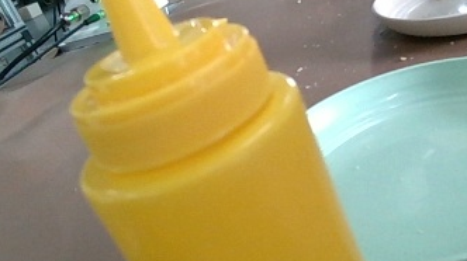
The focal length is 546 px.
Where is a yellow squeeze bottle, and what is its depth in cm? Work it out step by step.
Pixel: (232, 229)
Edges: (100, 219), (312, 137)
Size in the image = √((312 - 100)² + (219 - 137)²) = 227 px
Physical size ≈ 4.3 cm
Distance = focal length · physical size / size in the image = 546 · 4.3 / 227 = 10.3 cm
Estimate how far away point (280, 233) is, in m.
0.10
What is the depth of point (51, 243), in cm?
38.0
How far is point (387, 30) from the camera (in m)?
0.55
